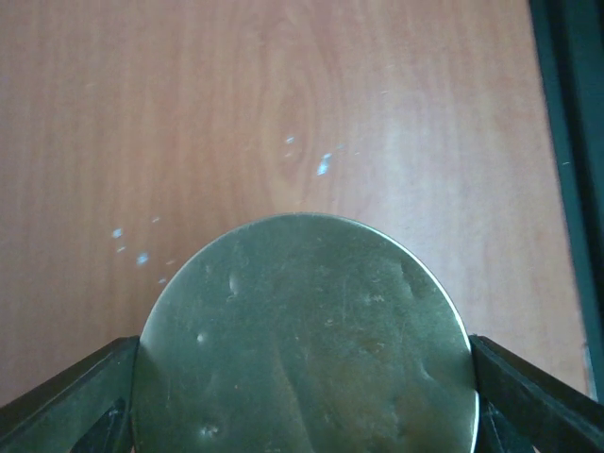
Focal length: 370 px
Q: Needed: the hand-frame displacement taking the fingertips to the round metal lid. Measure in millimetres.
A: 0 millimeters to the right, 11 millimeters up, 3 millimeters back.
